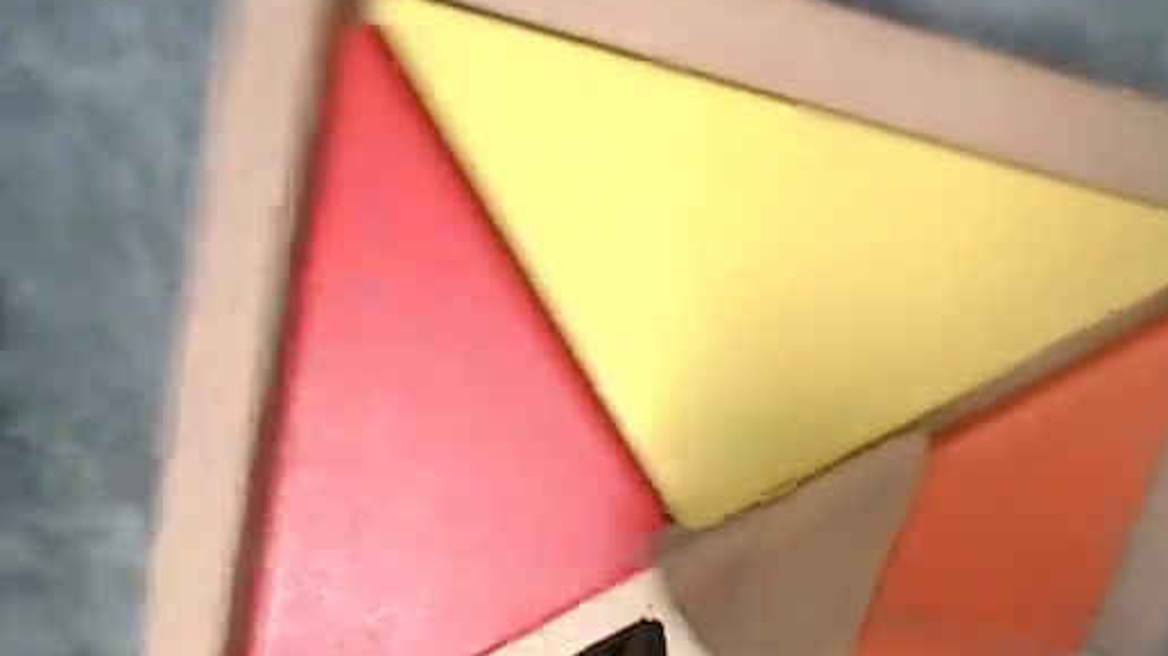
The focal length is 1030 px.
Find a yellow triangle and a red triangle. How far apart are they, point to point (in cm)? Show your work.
Yellow triangle: at (777, 279), depth ≈ 11.8 cm
Red triangle: at (456, 496), depth ≈ 13.0 cm
Offset across the image ≈ 4.7 cm
Depth offset = 13.0 - 11.8 = 1.2 cm
Total distance = sqrt(offset across the image^2 + depth offset^2) = sqrt(4.7^2 + 1.2^2) = 4.9 cm
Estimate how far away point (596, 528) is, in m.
0.13
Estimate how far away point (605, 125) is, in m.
0.12
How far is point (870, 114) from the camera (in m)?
0.11
